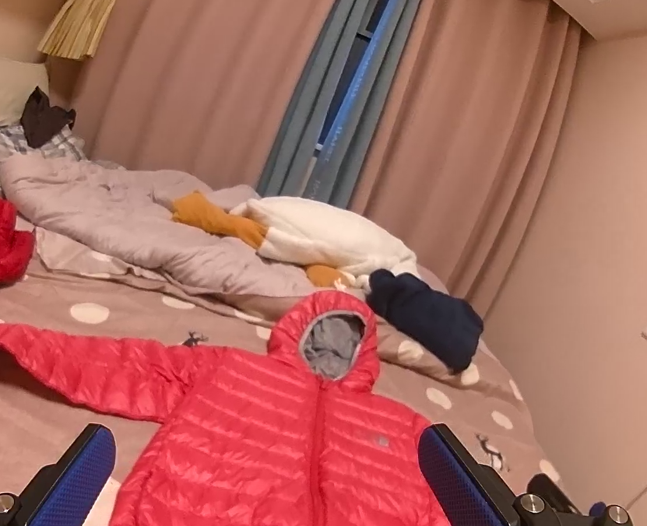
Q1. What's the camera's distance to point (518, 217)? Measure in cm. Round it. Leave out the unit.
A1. 147

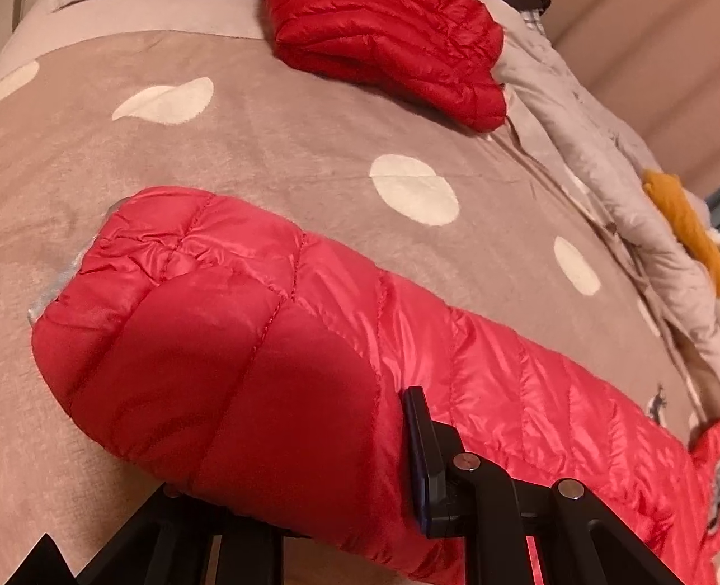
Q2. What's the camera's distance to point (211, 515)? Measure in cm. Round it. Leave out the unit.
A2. 6

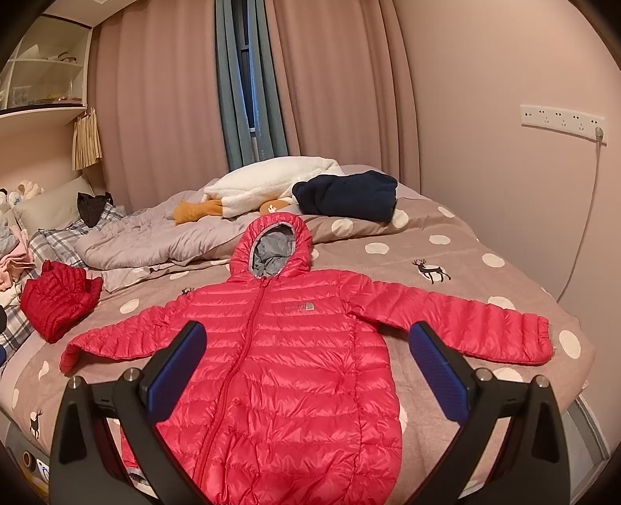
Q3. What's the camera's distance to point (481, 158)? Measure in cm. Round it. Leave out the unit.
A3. 81

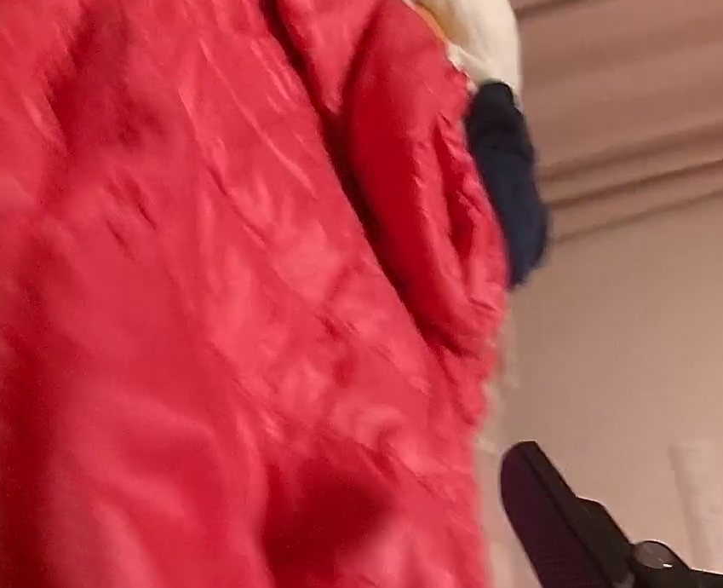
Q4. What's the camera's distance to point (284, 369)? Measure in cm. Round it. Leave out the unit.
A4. 14

